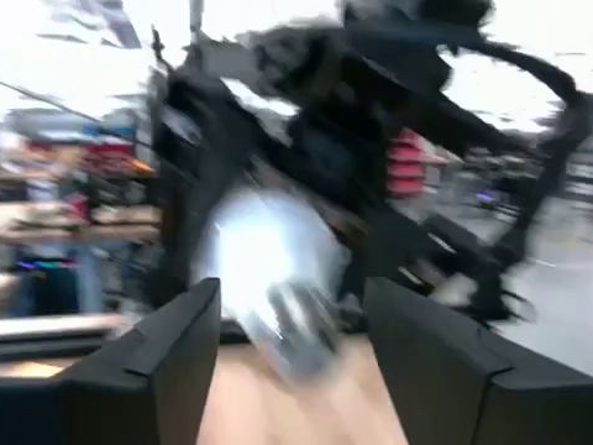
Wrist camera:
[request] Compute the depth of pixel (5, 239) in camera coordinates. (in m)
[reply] 1.89
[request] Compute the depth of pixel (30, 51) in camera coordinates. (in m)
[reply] 4.38
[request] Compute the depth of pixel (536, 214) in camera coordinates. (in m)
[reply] 0.76
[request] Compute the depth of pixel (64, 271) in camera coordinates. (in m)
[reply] 2.14
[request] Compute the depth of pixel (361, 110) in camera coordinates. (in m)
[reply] 0.21
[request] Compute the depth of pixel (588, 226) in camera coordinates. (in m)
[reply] 4.69
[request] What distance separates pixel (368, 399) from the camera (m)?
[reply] 0.53
